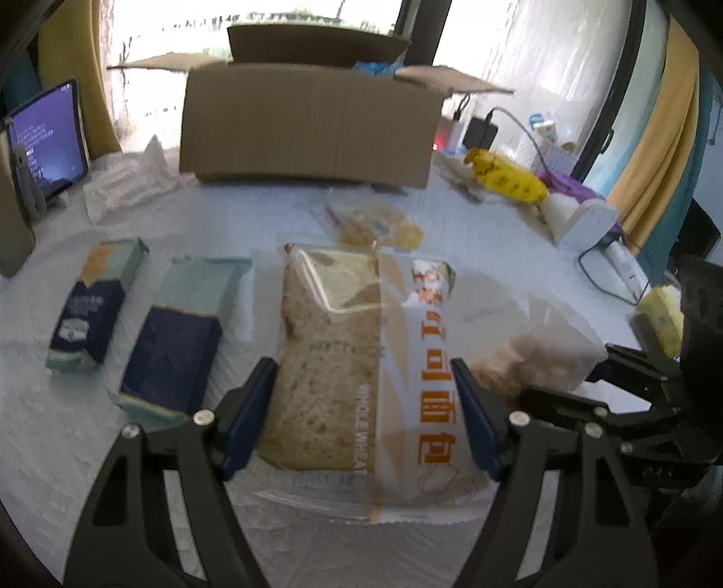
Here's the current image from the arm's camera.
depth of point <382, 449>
~3.1 inches
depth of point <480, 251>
~10.5 inches
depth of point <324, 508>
~4.1 inches
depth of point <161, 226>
~7.9 inches
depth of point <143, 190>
~8.8 inches
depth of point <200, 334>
~5.3 inches
